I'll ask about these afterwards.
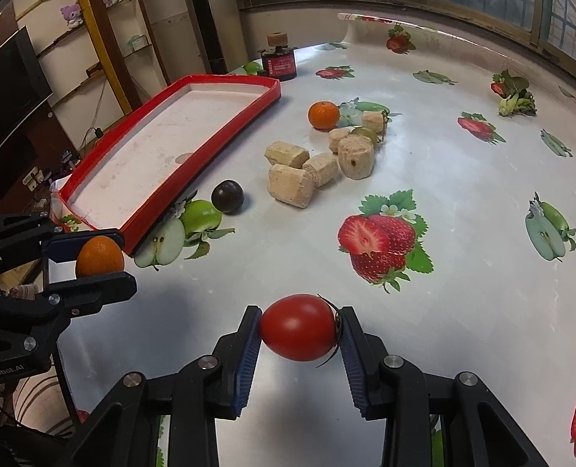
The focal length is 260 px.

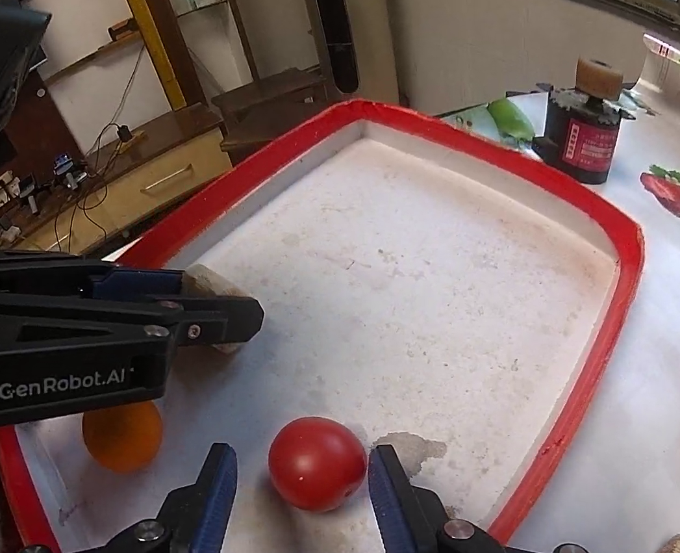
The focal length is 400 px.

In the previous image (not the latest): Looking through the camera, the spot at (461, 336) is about 5.2 inches away.
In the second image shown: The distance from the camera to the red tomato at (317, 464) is 4.5 inches.
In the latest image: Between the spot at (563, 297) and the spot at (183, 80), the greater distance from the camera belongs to the spot at (183, 80).
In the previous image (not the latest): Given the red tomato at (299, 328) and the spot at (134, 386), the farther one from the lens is the red tomato at (299, 328).
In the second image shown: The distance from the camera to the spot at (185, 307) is 5.1 inches.
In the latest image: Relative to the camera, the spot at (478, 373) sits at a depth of 6.1 inches.
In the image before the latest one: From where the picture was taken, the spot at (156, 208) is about 8.6 inches away.
